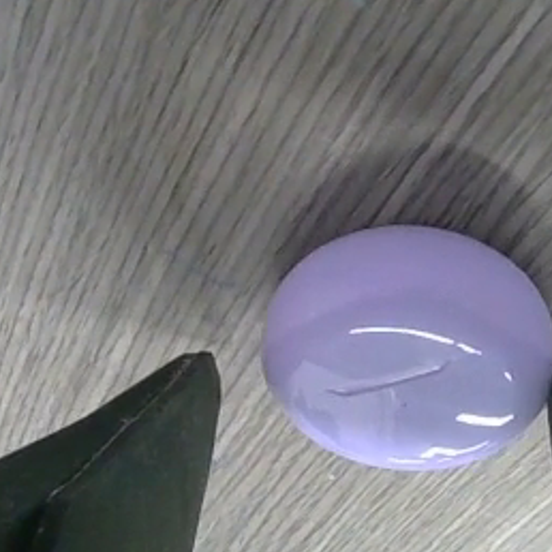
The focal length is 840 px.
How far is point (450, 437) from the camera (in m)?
0.136
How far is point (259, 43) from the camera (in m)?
0.119
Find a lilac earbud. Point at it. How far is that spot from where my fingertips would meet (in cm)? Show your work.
Where the fingertips would meet: at (380, 373), depth ≈ 14.9 cm
Lilac earbud: at (411, 339), depth ≈ 12.7 cm
Forward = object depth − fingertip depth = 12.7 − 14.9 = -2.2 cm
Right of the fingertips ≈ 0.5 cm
Down from the fingertips ≈ -0.8 cm
Distance = √(forward² + right² + down²) = √((-2.2)² + 0.5² + (-0.8)²) = 2.4 cm
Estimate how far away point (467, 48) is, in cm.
11.8
